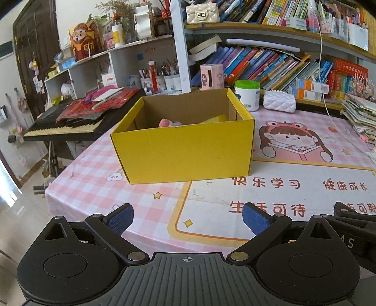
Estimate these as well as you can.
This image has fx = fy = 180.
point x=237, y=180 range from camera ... 0.324 m
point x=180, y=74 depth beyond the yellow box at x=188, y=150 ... 0.362 m
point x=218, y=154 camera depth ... 0.296 m
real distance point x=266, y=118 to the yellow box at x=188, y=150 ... 0.373 m
